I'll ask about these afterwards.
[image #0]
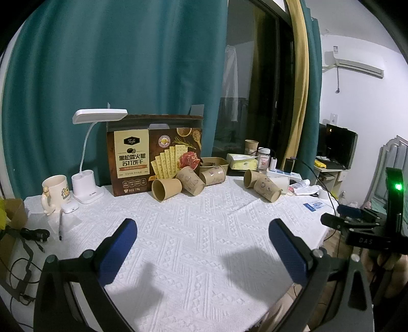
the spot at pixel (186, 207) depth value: 467 mm
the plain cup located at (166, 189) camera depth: 457 mm
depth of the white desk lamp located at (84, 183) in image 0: 409 mm
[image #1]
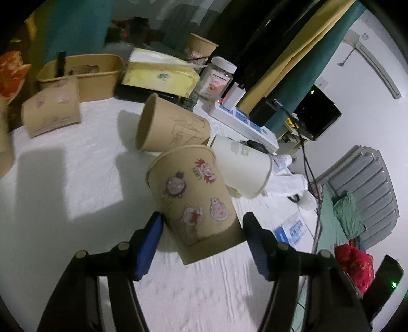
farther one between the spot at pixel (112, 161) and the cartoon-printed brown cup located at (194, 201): The spot at pixel (112, 161)
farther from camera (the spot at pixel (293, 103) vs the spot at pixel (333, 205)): The spot at pixel (333, 205)
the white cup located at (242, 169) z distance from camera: 193 mm
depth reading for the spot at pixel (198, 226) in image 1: 100 mm
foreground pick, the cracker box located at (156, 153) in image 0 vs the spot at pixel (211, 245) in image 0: The spot at pixel (211, 245) in image 0
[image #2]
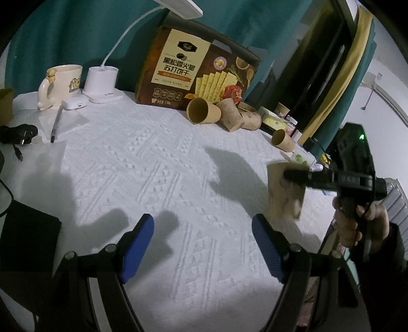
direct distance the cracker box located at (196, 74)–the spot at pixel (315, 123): 1042 mm
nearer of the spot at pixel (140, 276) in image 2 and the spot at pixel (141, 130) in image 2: The spot at pixel (140, 276) in image 2
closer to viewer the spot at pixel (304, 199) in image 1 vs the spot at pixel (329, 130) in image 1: The spot at pixel (304, 199) in image 1
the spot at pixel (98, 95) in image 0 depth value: 405 mm
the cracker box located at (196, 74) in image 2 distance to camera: 358 mm
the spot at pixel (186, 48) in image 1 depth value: 286 mm
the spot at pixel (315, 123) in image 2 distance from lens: 919 mm
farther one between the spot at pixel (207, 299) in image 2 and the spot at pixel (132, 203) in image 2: The spot at pixel (132, 203) in image 2
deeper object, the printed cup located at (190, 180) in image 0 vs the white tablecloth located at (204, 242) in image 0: The printed cup
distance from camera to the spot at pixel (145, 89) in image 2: 336 mm
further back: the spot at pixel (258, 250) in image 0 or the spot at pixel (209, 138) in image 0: The spot at pixel (209, 138) in image 0
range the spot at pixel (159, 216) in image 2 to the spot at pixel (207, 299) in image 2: 108 mm
